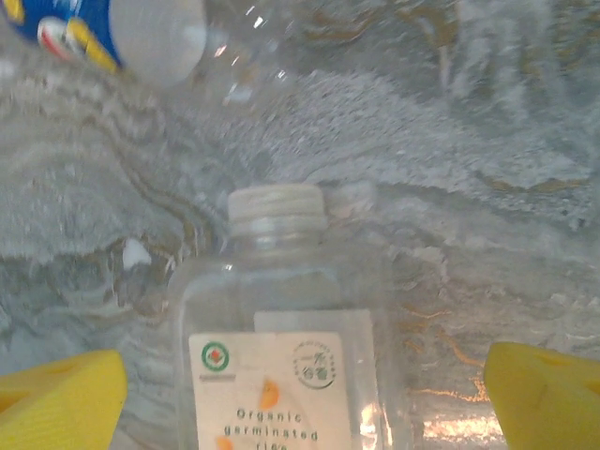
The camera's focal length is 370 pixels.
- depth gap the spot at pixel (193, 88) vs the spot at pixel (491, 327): 52 mm
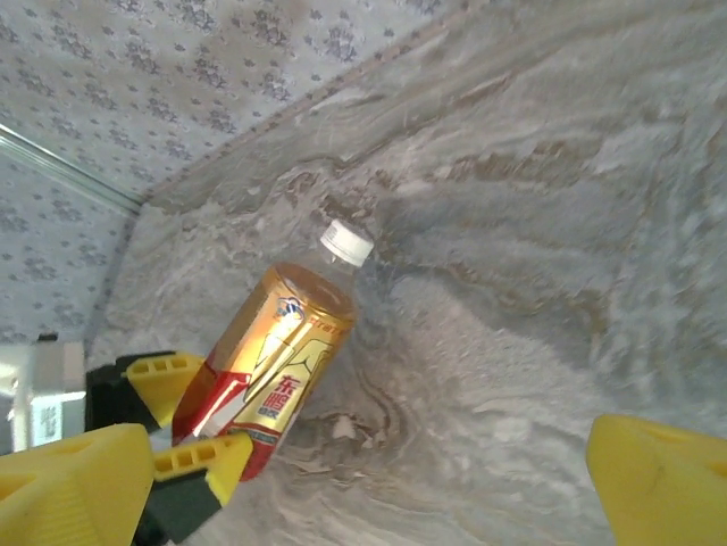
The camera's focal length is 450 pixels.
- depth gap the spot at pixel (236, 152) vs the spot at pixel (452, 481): 388 mm
